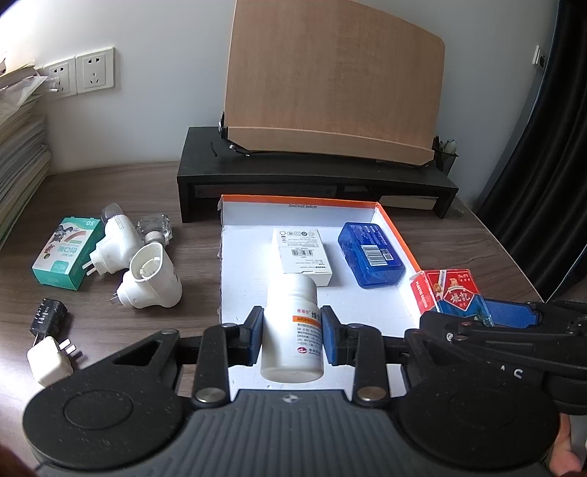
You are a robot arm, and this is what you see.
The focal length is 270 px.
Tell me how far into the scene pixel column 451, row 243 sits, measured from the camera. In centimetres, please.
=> The depth is 44.8 cm.
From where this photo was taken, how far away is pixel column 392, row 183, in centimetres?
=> Maybe 41.3 cm.
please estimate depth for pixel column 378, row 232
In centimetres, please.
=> 36.8 cm, roughly.
